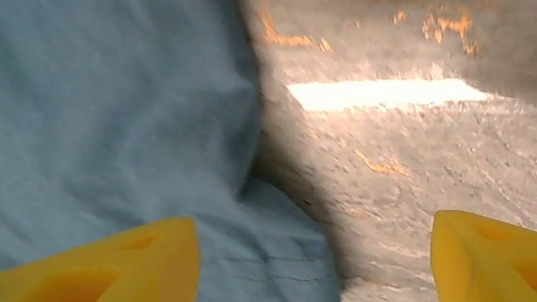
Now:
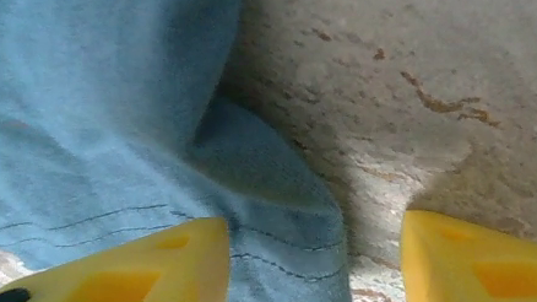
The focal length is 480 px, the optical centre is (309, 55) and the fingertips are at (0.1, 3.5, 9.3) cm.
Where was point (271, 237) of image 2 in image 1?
[287, 260]
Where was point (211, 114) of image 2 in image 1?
[246, 185]
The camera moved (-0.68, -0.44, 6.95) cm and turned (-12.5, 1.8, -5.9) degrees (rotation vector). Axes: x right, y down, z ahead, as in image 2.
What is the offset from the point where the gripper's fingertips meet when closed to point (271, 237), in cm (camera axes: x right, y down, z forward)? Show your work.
Same point in image 1: (287, 260)
Lens distortion: small
Corrected for the turn = (287, 260) rotated by (12.5, -1.8, 5.9) degrees = (259, 142)
Shift in y = 142 - 237 = -95 px
Pixels from centre = 142 - 55 = 87 px
Depth = (focal length × move down - pixels from centre × move ahead) / shift = (480 × (-0.44) - 87 × 6.95) / (-95) = (-211.2 - 604.65) / (-95) = -815.85 / (-95) = 8.6 cm
Right of the camera = (x - centre x) × depth / focal length = (271 - 309) × 8.6 / 480 = -0.7 cm
Down from the camera = (y - centre y) × depth / focal length = (237 - 55) × 8.6 / 480 = 3.3 cm
From the fingertips = (right, down, depth) - fingertips = (-0.7, 3.3, 8.6) - (0.1, 3.5, 9.3) = (-0.8, -0.2, -0.7) cm
Is that point where the fingertips would close? yes
